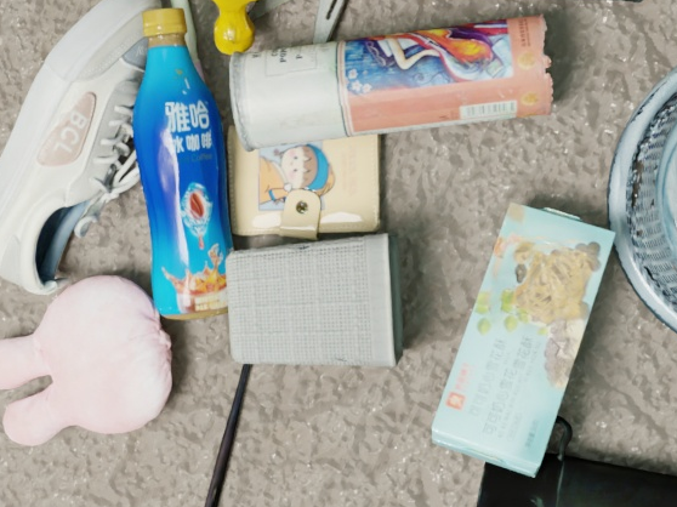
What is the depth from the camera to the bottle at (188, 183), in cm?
80.1
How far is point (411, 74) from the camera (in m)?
0.73
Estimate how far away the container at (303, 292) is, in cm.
78.4
